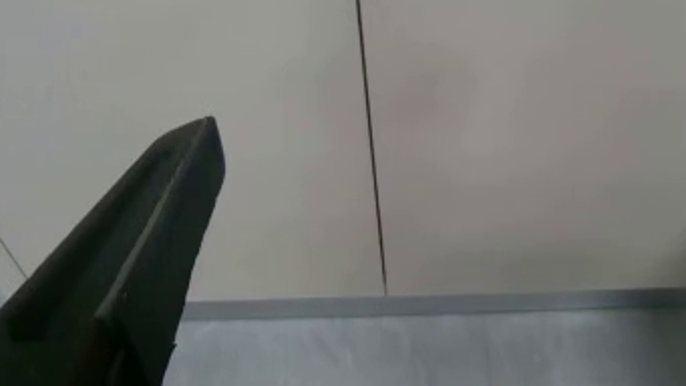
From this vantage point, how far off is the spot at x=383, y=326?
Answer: The spot at x=383, y=326 appears at a camera distance of 86.3 cm.
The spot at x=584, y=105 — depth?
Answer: Measured from the camera, the spot at x=584, y=105 is 55.6 cm away.
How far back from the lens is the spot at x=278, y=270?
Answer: From where the picture was taken, the spot at x=278, y=270 is about 74.5 cm away.
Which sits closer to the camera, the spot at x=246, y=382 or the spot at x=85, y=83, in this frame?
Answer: Between the spot at x=85, y=83 and the spot at x=246, y=382, the nearer to the camera turns out to be the spot at x=85, y=83.
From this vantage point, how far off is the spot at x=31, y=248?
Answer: The estimated depth of the spot at x=31, y=248 from the camera is 74.3 cm.
